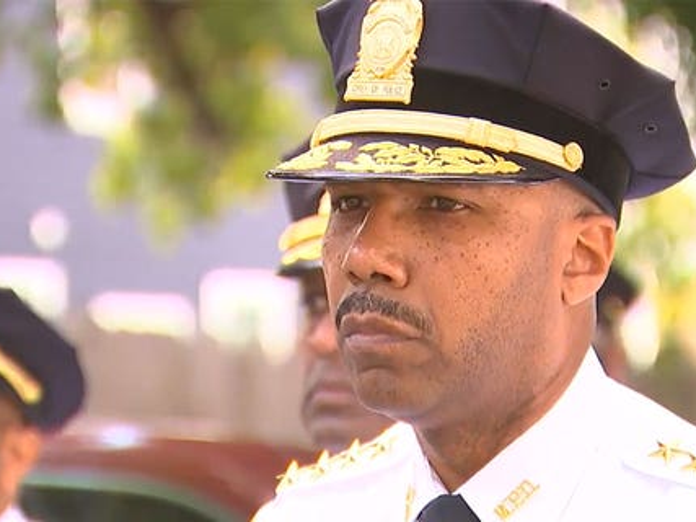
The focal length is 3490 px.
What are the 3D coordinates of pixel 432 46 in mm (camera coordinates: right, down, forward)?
(123, -310, 5058)

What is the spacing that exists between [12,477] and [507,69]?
3480mm

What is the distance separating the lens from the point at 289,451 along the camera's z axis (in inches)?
373

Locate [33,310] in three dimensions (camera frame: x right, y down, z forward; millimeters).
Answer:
(-774, 122, 8608)

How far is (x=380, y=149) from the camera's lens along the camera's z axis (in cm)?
489

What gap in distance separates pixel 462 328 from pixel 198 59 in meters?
22.0

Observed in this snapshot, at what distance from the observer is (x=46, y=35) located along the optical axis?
1065 inches

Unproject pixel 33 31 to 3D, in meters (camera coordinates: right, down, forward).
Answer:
(-2.40, -1.74, 26.65)

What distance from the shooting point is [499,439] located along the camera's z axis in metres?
5.01

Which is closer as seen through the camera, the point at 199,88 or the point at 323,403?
the point at 323,403

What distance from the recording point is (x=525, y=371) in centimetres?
492

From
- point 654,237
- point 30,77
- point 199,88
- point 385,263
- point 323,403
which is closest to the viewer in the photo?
point 385,263

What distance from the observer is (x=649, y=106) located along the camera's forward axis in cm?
518

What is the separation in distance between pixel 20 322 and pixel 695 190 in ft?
54.3

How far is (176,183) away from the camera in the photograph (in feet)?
96.8

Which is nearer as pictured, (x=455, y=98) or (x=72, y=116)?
(x=455, y=98)

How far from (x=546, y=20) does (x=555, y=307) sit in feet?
1.37

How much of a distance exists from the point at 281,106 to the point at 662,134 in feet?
80.5

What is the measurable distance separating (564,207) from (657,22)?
27.2ft

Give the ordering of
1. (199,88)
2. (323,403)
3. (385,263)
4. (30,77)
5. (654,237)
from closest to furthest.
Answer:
(385,263), (323,403), (654,237), (199,88), (30,77)

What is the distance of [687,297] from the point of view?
2362 cm

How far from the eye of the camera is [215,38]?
1002 inches

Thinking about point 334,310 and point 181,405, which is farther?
point 181,405
